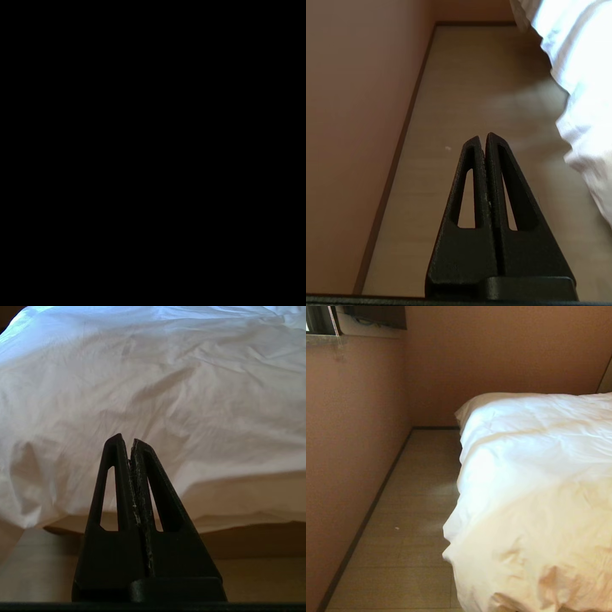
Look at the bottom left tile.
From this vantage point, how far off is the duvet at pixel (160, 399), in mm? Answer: 429 mm
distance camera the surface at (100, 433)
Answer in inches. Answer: 15.7 in
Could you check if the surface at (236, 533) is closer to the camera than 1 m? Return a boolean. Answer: True
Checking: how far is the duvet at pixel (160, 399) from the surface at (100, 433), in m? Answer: 0.107 m
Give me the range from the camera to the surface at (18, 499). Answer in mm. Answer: 413 mm
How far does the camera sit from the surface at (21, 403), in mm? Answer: 411 mm
